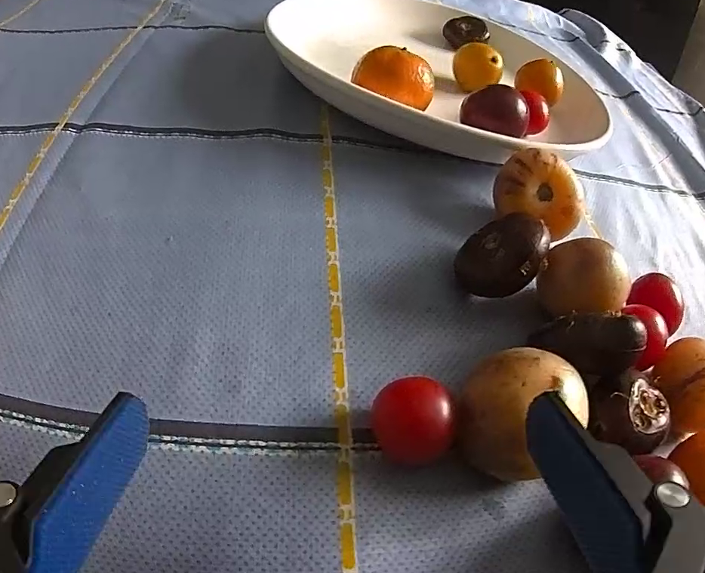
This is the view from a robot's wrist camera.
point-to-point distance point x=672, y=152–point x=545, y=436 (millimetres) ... 401
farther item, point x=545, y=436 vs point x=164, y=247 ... point x=164, y=247
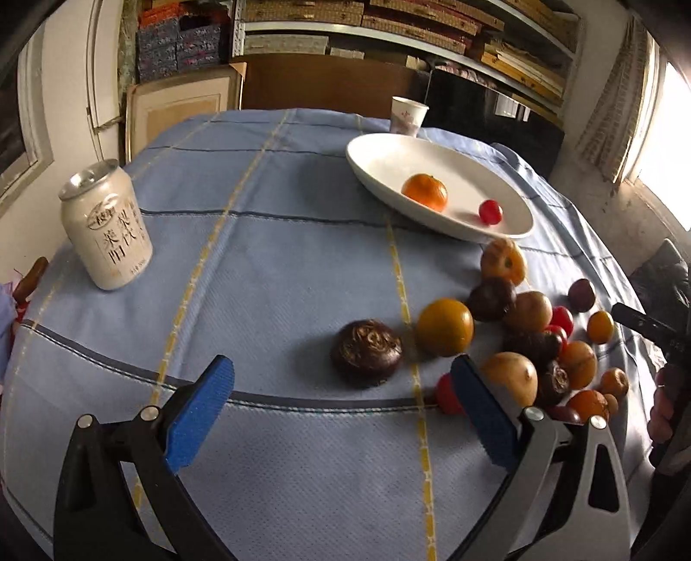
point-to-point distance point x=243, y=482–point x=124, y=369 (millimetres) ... 105
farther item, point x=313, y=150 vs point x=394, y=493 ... point x=313, y=150
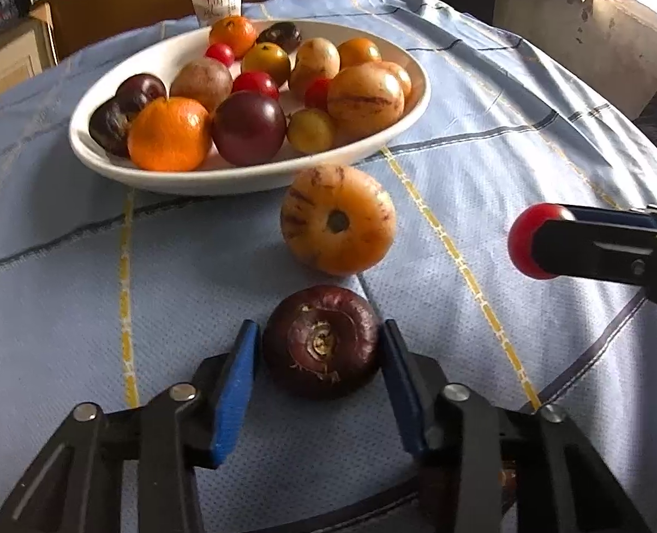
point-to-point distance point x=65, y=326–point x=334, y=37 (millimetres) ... 312
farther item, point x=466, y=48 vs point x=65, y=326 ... point x=466, y=48
